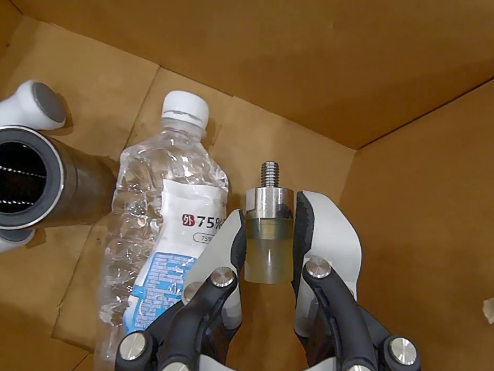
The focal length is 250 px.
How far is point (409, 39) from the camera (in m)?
0.100
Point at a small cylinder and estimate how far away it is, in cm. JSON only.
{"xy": [19, 178], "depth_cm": 12.9}
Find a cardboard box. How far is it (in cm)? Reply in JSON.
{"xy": [444, 87], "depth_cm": 11.9}
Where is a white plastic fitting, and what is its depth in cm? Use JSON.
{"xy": [35, 108], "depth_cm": 15.5}
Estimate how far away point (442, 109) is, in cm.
13.3
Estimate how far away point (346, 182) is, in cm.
22.0
